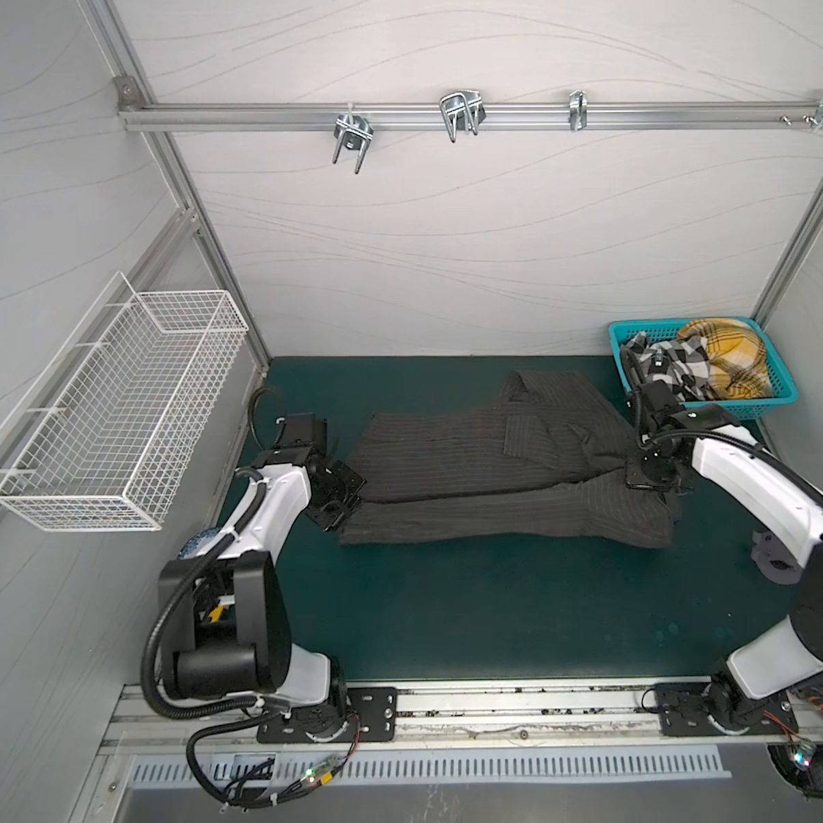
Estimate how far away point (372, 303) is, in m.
1.146
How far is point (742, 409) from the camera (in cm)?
106.7
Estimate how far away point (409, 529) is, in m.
0.906
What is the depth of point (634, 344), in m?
1.146
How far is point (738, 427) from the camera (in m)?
0.609
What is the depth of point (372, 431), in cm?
108.0
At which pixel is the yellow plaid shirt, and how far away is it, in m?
(738, 368), 1.101 m
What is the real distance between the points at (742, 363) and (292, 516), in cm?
96.2
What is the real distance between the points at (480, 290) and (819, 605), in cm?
86.3
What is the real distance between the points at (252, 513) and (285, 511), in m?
0.056
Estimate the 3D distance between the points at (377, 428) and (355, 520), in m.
0.242
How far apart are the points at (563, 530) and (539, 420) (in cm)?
26.0
